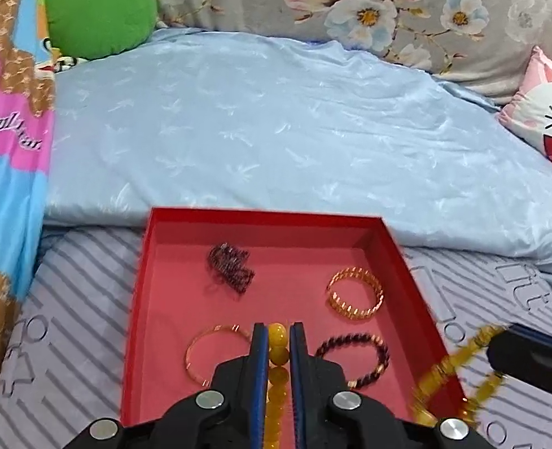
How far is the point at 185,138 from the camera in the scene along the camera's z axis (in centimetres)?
44.4

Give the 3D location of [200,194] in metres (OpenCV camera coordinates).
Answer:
(-0.079, -0.033, 0.360)

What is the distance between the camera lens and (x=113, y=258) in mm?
320

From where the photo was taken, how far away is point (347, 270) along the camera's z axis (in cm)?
35.4

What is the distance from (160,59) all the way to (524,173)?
2.876 feet

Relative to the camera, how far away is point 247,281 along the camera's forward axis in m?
0.323

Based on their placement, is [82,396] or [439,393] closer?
[82,396]

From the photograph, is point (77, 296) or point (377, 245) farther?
point (377, 245)

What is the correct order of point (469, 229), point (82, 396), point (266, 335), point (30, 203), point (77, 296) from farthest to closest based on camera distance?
point (469, 229)
point (30, 203)
point (77, 296)
point (82, 396)
point (266, 335)

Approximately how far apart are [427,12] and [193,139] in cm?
90.4

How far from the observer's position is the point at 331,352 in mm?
282

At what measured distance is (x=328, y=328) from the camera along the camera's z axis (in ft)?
0.990

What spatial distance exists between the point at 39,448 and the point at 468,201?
58.3 centimetres

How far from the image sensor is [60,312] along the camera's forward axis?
0.855 feet

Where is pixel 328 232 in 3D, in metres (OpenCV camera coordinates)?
(0.056, 0.009, 0.367)

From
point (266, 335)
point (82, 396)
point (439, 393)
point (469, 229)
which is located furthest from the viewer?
point (469, 229)

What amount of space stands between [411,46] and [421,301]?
1001mm

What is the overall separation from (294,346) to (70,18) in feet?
2.834

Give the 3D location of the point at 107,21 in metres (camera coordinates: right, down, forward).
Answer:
(-0.408, -0.500, 0.671)

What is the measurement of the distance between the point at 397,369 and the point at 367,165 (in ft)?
0.960

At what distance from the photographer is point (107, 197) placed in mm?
332

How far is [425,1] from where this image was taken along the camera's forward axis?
835mm

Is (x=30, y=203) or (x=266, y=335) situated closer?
(x=266, y=335)
